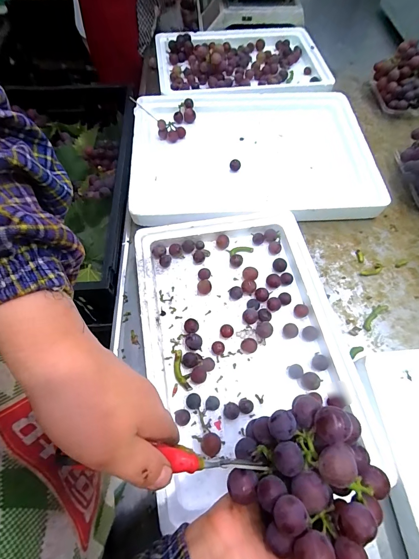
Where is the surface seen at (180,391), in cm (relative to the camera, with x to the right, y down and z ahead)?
(-4.3, 16.5, 42.9)

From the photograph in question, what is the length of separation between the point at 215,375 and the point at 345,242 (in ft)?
1.193

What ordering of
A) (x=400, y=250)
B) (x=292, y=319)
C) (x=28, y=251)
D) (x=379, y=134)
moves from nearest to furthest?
(x=28, y=251), (x=292, y=319), (x=400, y=250), (x=379, y=134)

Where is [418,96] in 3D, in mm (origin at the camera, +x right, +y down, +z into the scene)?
(517, -453, 722)

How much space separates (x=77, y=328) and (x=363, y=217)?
23.28 inches

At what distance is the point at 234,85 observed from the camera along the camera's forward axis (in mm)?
752

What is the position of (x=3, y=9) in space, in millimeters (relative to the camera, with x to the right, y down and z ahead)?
(-899, -1176, 1274)

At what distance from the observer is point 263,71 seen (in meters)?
0.794

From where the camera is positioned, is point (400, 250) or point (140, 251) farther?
point (400, 250)

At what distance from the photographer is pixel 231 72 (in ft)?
2.562

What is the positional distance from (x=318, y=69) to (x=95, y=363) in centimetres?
92.5

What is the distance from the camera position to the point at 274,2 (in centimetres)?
83.8

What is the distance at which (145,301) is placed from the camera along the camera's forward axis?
45.9 centimetres

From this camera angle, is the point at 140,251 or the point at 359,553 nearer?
the point at 359,553

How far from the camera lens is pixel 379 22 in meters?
1.025

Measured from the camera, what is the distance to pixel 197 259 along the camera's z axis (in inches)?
20.66

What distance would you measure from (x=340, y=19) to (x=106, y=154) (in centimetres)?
116.4

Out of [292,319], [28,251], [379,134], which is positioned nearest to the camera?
[28,251]

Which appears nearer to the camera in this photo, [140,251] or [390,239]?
[140,251]

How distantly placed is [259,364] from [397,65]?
812 mm

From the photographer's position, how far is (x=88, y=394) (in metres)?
0.162

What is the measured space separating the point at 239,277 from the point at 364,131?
0.515 meters

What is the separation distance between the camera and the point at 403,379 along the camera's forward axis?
448 mm
